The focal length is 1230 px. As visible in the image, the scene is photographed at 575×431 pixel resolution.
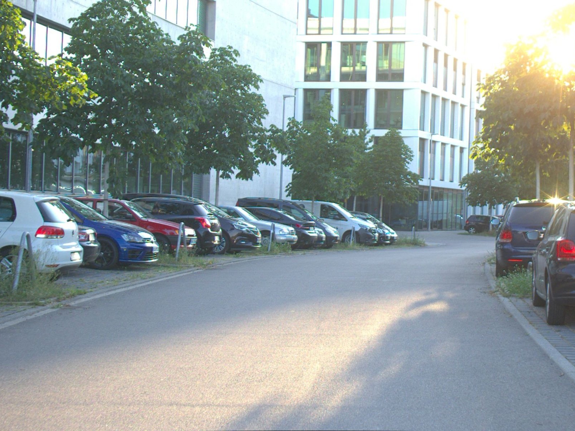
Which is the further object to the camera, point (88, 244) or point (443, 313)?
point (88, 244)

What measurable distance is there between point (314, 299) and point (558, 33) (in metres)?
5.39

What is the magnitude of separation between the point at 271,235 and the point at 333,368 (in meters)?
24.0

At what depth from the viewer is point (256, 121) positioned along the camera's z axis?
36498mm

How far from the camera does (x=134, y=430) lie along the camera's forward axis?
773cm

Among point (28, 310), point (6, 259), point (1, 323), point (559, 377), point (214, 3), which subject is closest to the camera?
point (559, 377)

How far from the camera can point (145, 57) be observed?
89.5 feet

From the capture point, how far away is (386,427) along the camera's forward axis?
7.93m

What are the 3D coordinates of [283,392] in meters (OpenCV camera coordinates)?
(-0.03, 1.34, 9.39)

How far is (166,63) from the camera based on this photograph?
26.4 metres

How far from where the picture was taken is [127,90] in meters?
26.0

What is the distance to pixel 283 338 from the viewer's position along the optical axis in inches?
509

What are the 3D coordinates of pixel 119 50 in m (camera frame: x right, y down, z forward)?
(-3.70, -3.62, 27.12)

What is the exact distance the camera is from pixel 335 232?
46750 mm

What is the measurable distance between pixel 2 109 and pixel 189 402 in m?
10.1

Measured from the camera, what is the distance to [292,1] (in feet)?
206

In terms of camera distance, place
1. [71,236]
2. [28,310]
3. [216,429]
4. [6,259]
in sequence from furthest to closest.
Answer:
[71,236], [6,259], [28,310], [216,429]

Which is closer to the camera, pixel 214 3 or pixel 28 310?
pixel 28 310

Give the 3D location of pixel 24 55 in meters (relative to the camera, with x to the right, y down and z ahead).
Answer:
(-3.67, -2.23, 17.24)

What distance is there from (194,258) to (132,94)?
3.77 metres

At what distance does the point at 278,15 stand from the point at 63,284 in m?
45.1

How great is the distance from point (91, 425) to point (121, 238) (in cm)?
1645

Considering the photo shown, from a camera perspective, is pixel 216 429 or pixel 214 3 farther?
pixel 214 3
